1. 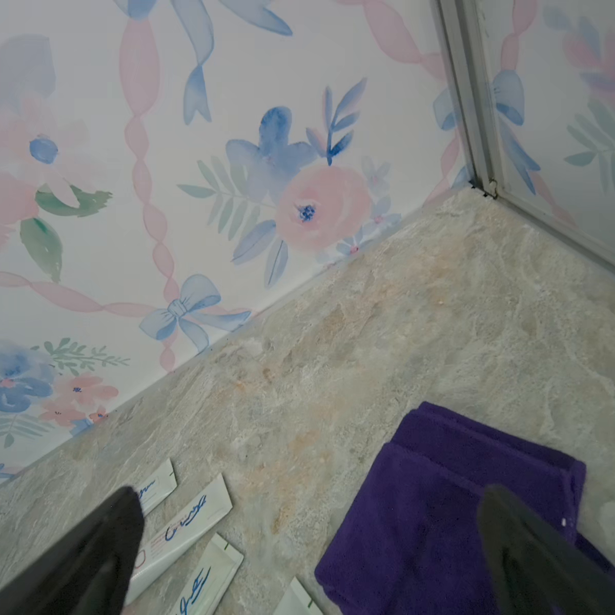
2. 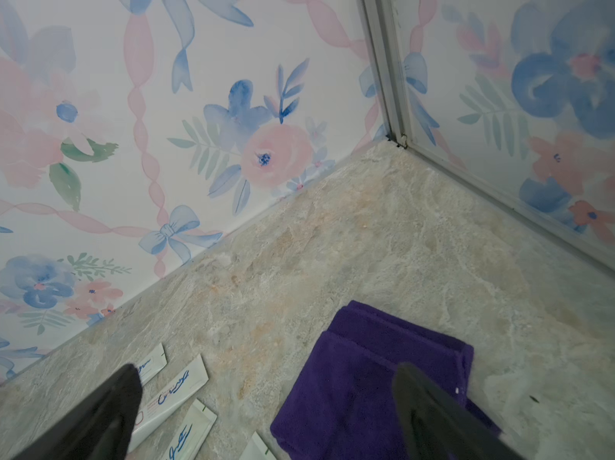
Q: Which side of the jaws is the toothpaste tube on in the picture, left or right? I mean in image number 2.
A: left
